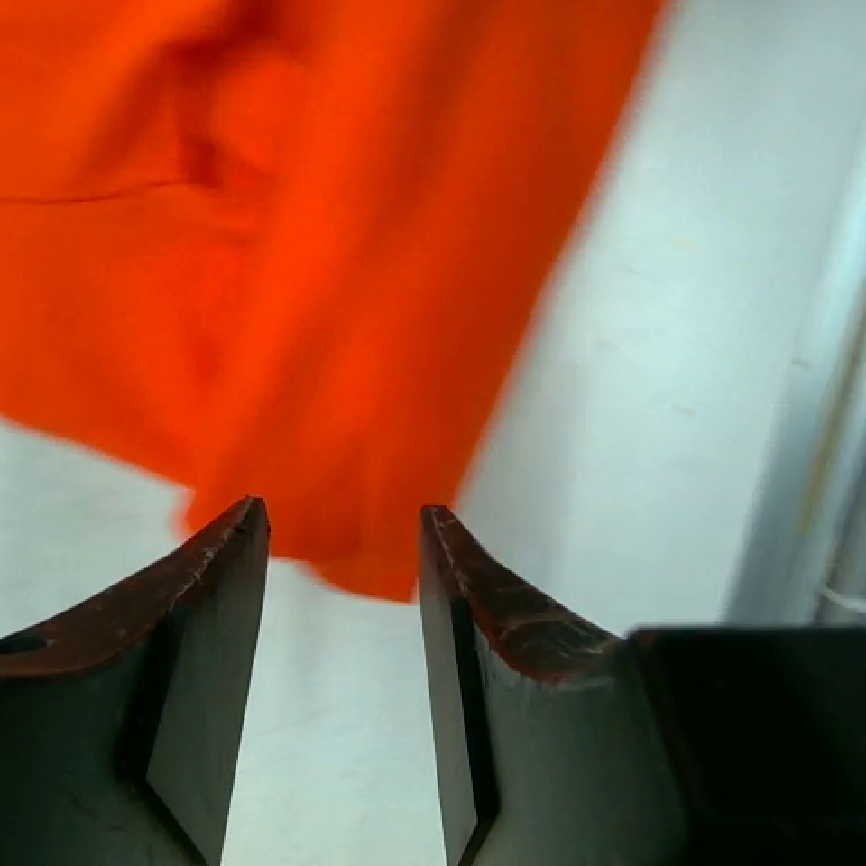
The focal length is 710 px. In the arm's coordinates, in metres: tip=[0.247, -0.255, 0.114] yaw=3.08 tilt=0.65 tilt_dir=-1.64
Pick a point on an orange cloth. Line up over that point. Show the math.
Orange cloth: pixel (231, 244)
Spot straight below the gripper: (348, 436)
Error right in the image ≈ -0.038 m
Error up in the image ≈ 0.060 m
Image right, in the arm's axes = (cos(yaw), sin(yaw)) = (cos(3.08), sin(3.08)) = (-0.998, 0.062)
Image up, in the arm's axes = (-sin(yaw), cos(yaw)) = (-0.062, -0.998)
Move = error right × image right + error up × image up = -0.038 × (-0.998, 0.062) + 0.060 × (-0.062, -0.998) = (0.034, -0.062) m
Goal = tip + move = (0.247, -0.255) + (0.034, -0.062) = (0.281, -0.317) m
Length of the move = √(0.034² + (-0.062)²) = 0.071 m
Lined up to begin with (within 0.02 m)? 0.071 ≥ 0.02, so no
